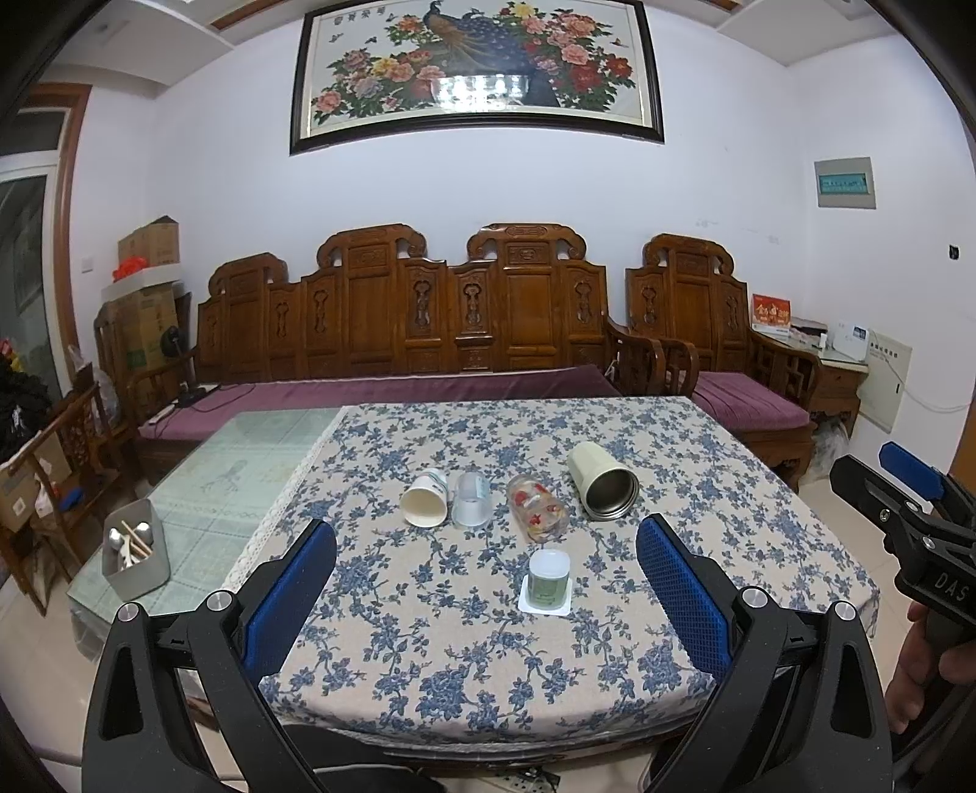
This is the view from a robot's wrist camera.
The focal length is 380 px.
Prompt: Test: the white paper cup @ x=425, y=499 width greater than 35 millimetres?
Response: Yes

Prompt: Which is farther away in this picture, the white paper cup @ x=425, y=499 or the purple cushion @ x=743, y=405?
Response: purple cushion

Prompt: Please estimate how far the purple cushion @ x=743, y=405 lies from the white paper cup @ x=425, y=499. (Unit: mm)
Response: 1185

